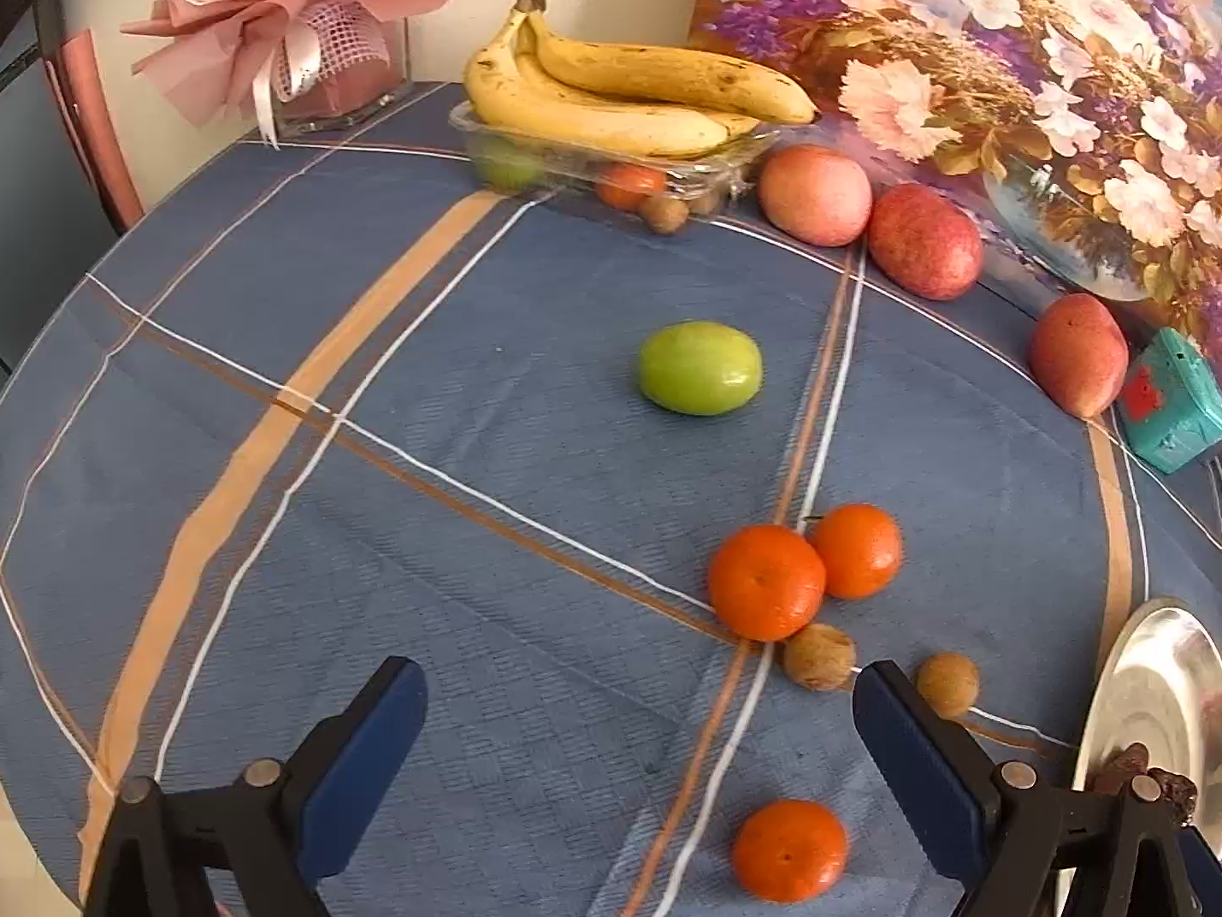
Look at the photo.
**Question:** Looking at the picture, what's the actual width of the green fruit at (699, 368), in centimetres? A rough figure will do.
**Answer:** 5 centimetres.

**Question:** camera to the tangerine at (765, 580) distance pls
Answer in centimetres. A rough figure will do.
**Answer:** 16 centimetres.

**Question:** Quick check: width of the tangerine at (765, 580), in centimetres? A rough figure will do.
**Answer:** 4 centimetres.

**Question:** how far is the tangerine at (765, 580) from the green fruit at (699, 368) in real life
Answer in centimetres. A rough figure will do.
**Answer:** 9 centimetres.

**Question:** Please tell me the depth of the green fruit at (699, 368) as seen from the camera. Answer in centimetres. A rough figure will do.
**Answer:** 20 centimetres.

